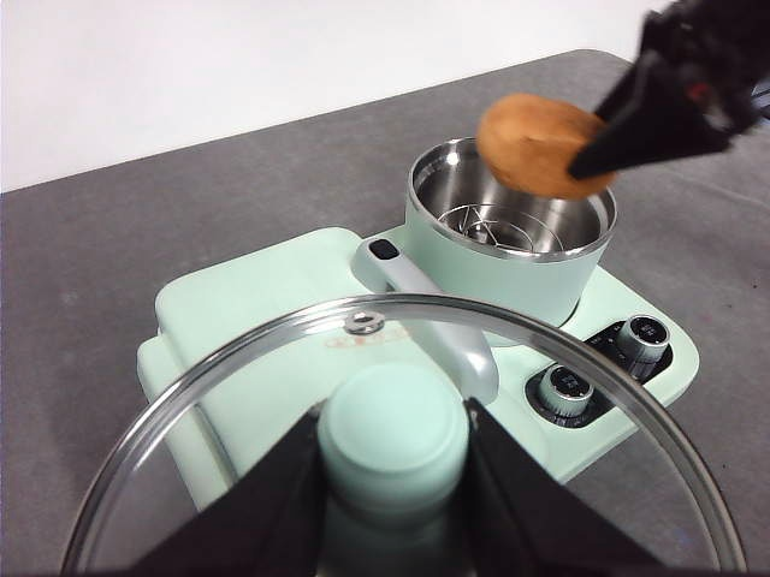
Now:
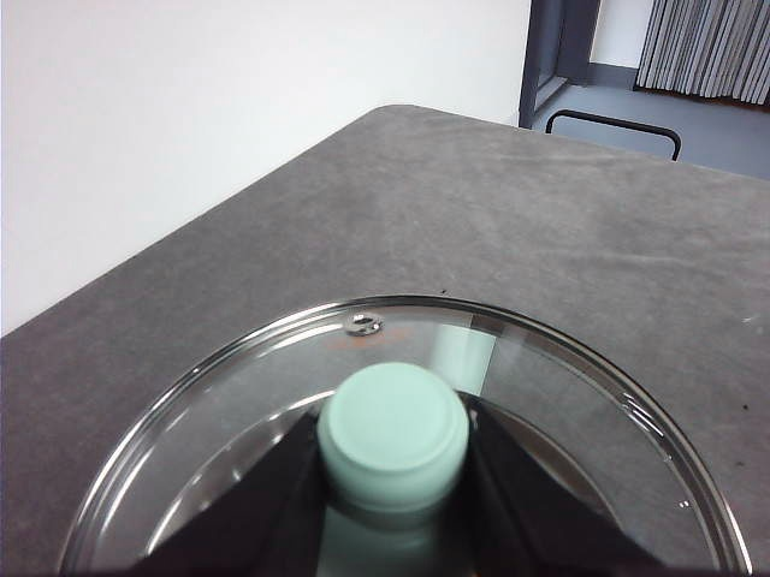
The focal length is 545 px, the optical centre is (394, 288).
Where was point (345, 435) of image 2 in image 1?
moved
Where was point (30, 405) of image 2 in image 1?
[322, 152]
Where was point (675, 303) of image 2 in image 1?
[745, 226]
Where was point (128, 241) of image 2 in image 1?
[386, 87]
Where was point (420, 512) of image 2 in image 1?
moved
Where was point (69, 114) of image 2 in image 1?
out of view
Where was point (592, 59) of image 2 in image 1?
out of view
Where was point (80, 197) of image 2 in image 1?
[373, 47]
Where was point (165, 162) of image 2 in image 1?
[424, 41]
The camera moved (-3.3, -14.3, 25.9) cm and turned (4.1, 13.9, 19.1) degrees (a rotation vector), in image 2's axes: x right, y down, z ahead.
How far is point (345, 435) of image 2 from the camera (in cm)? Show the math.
In image 1: it moved, so can't triangulate
Depth by eye ≈ 10.5 cm
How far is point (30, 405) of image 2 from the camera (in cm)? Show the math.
In image 1: (322, 152)
Lens distortion: small
Corrected for the turn = (322, 152) rotated by (-4.1, -13.9, -19.1) degrees = (147, 239)
Parallax in y = 239 - 405 = -166 px
Pixels from centre = 239 - 288 = -49 px
Depth = (focal length · move down - pixels from centre · move ahead) / parallax = (545 · (-14.3) - (-49) · 25.9) / (-166) = (-7793.5 - (-1269.1)) / (-166) = -6524.4 / (-166) = 39.3 cm
